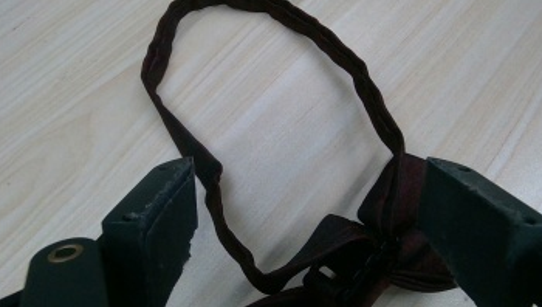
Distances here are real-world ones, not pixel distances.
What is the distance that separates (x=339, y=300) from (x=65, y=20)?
0.220m

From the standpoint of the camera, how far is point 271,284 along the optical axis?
0.130 meters

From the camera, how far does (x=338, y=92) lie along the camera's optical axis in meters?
0.166

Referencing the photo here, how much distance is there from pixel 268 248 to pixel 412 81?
10.6 centimetres

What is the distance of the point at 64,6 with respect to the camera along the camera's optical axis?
0.700ft

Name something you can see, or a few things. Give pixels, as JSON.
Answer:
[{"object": "dark bow tie", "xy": [338, 293]}]

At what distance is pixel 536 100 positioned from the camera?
152mm

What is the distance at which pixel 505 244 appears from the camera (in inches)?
2.55

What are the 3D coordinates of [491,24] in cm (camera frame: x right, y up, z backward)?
(11.5, 6.7, -17.2)

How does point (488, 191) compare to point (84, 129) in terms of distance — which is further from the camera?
point (84, 129)

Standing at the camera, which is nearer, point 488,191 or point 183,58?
point 488,191

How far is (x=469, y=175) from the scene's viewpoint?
81mm

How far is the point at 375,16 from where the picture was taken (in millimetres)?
183

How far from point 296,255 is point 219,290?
0.113 ft

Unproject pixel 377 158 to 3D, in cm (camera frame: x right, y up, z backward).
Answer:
(4.8, -0.2, -15.0)

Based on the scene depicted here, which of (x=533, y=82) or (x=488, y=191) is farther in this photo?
(x=533, y=82)

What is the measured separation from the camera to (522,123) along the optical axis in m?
0.149
